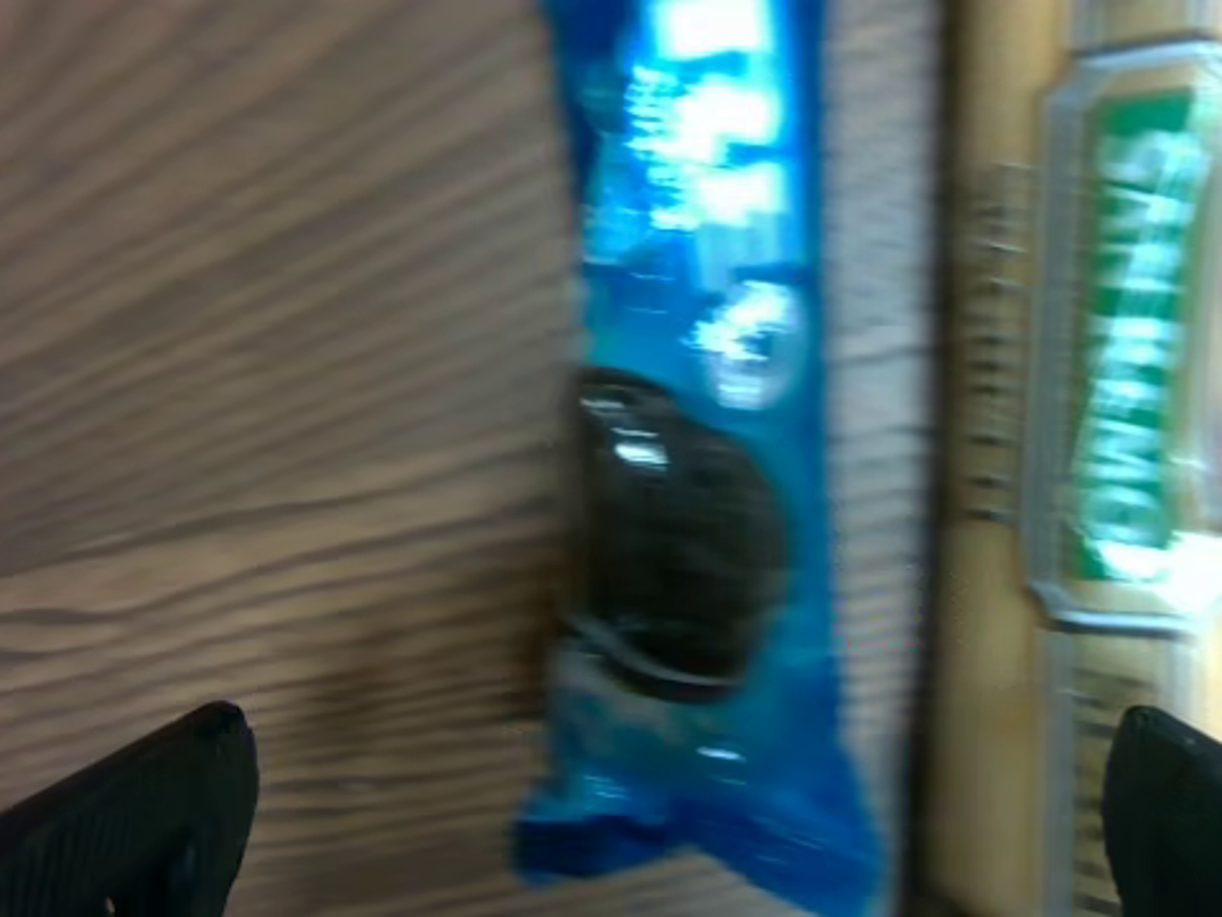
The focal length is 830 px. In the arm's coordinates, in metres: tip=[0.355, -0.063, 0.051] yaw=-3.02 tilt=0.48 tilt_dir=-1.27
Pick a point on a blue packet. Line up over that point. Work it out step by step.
Blue packet: at (701, 762)
Where the gripper would land: (673, 704)
Offset right in the image ≈ 0.004 m
Offset up in the image ≈ -0.010 m
Image right, in the arm's axes = (cos(yaw), sin(yaw)) = (cos(-3.02), sin(-3.02)) = (-0.993, -0.121)
Image up, in the arm's axes = (-sin(yaw), cos(yaw)) = (0.121, -0.993)
Move = offset right · image right + offset up · image up = 0.004 · (-0.993, -0.121) + (-0.010) · (0.121, -0.993) = (-0.005, 0.009) m
Target = tip + move = (0.355, -0.063) + (-0.005, 0.009) = (0.350, -0.054) m
Distance to move = √((-0.005)² + 0.009²) = 0.010 m
Lined up before the move (within 0.02 m)? 0.010 < 0.02, so yes
